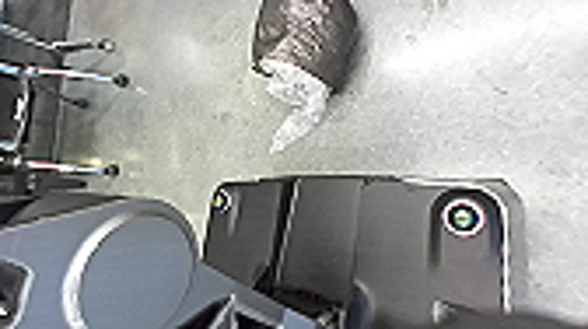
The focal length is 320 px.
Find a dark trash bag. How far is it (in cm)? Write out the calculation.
Pixel: (306, 26)
Edge pixels: (256, 25), (351, 48)
Span in the image = sqrt((351 - 256)^2 + (48 - 25)^2) = 98 px
Actual span ≈ 27.8 cm
Depth = focal length * actual span / span in the image = 320 * 27.8 / 98 = 90.8 cm
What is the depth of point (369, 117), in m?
0.892
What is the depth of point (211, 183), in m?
1.222
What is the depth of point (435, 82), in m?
0.809
